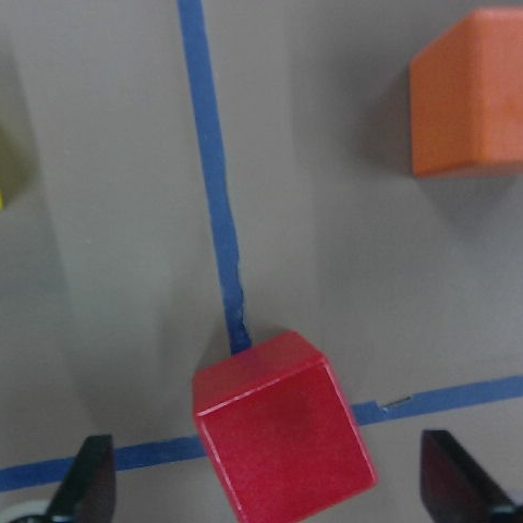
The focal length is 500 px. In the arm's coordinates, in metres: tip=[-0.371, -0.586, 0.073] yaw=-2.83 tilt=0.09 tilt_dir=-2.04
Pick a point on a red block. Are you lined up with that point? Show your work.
Red block: pixel (278, 429)
Spot straight below the gripper: (251, 412)
Offset right in the image ~ 0.010 m
Offset up in the image ~ -0.007 m
Image right, in the arm's axes = (cos(yaw), sin(yaw)) = (cos(-2.83), sin(-2.83)) = (-0.952, -0.307)
Image up, in the arm's axes = (-sin(yaw), cos(yaw)) = (0.307, -0.952)
Move = offset right * image right + offset up * image up = 0.010 * (-0.952, -0.307) + (-0.007) * (0.307, -0.952) = (-0.012, 0.004) m
Target = tip + move = (-0.371, -0.586) + (-0.012, 0.004) = (-0.383, -0.582) m
Length of the move = sqrt((-0.012)**2 + 0.004**2) = 0.013 m
Lined up (within 0.02 m)? 0.013 < 0.02, so yes
